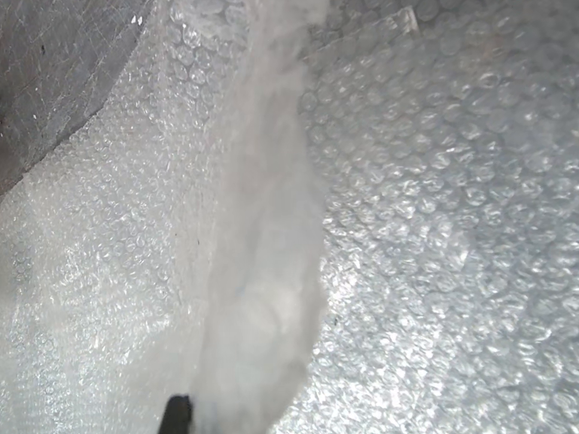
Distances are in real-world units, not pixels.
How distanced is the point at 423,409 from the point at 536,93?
0.156 meters

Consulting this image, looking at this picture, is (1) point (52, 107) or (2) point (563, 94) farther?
(1) point (52, 107)

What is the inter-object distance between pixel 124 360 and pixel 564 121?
0.333 m

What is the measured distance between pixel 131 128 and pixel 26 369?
305 mm

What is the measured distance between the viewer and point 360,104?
23.3cm

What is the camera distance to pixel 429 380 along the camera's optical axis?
239 millimetres

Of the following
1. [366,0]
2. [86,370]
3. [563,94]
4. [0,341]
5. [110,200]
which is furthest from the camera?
[0,341]

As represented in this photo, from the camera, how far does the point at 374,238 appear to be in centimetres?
24.0

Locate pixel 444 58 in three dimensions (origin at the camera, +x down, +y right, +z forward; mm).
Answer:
(-74, 73, 215)

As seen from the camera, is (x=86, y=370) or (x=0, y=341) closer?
(x=86, y=370)

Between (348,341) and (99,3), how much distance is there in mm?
309

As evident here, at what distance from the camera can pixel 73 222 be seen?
348 millimetres

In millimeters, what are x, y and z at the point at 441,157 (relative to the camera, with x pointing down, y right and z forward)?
(-29, 72, 222)

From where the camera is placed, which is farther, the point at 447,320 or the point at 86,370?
the point at 86,370

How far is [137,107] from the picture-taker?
0.985ft

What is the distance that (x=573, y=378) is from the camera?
8.46 inches

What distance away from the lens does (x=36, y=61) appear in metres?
0.351

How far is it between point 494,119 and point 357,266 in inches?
3.76

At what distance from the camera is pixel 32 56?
1.160 feet

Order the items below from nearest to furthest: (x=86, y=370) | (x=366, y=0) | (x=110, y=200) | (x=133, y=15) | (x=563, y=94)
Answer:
(x=563, y=94)
(x=366, y=0)
(x=133, y=15)
(x=110, y=200)
(x=86, y=370)

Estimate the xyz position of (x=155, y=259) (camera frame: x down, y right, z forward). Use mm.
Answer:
(32, -108, 308)

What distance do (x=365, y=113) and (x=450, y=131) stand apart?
0.136ft

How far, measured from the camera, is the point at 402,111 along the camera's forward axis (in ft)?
0.739
